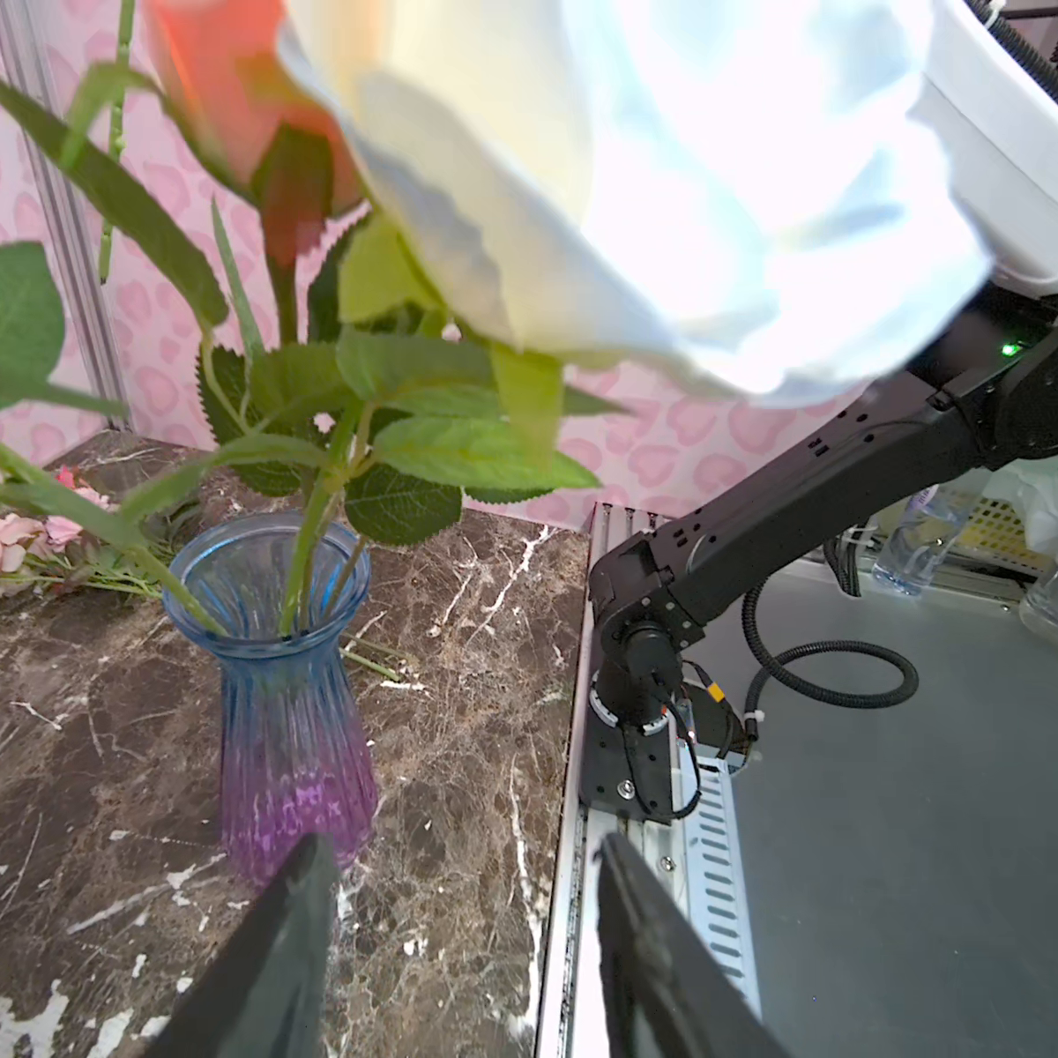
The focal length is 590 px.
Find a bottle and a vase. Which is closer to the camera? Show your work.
Bottle: at (936, 512), depth ≈ 64.2 cm
Vase: at (296, 777), depth ≈ 33.5 cm
Depths: 33.5 < 64.2
Closer to the camera: vase
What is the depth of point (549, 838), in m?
0.435
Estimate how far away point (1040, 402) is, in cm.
30.1
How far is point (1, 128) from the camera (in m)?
0.681
